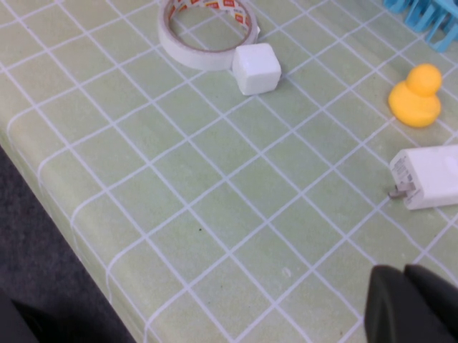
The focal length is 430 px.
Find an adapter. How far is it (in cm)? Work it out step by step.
Pixel: (425, 171)
Edges: (423, 148), (423, 208)
Apparent span = 208 − 148 = 60 px
Real span ≈ 5.0 cm
Distance from the camera = focal length × real span ÷ apparent span = 430 × 5.0 ÷ 60 = 35.8 cm
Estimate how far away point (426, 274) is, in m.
0.105
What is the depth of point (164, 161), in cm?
35.7
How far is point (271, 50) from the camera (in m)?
0.396
